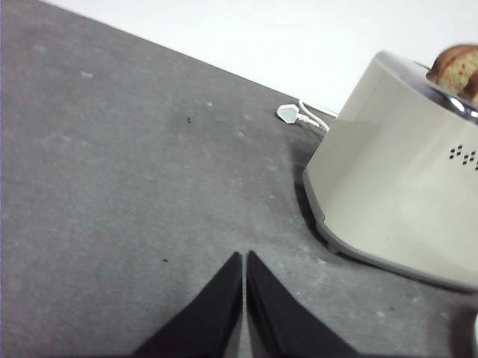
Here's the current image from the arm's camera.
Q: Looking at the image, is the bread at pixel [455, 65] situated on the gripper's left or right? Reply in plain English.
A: To bring the tool in line with the bread at pixel [455, 65], nudge it right.
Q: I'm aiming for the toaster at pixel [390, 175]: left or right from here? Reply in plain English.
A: To grasp the toaster at pixel [390, 175], the jaws have to slide right.
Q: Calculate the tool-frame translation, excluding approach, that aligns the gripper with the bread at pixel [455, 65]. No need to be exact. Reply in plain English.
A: To line the gripper up with the bread at pixel [455, 65] in its own frame, it should move 21 cm to the right and 6 cm up.
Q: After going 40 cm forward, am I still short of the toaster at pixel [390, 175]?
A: Nope.
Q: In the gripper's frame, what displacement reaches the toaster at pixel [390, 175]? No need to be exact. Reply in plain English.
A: The TCP reaches the toaster at pixel [390, 175] after a tool-frame translation of 13 cm to the right, 3 cm down and 17 cm forward.
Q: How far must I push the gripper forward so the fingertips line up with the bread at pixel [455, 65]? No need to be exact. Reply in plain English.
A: The gripper's remaining advance to be level with the bread at pixel [455, 65] is 25 cm.
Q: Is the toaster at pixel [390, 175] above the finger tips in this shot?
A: Yep.
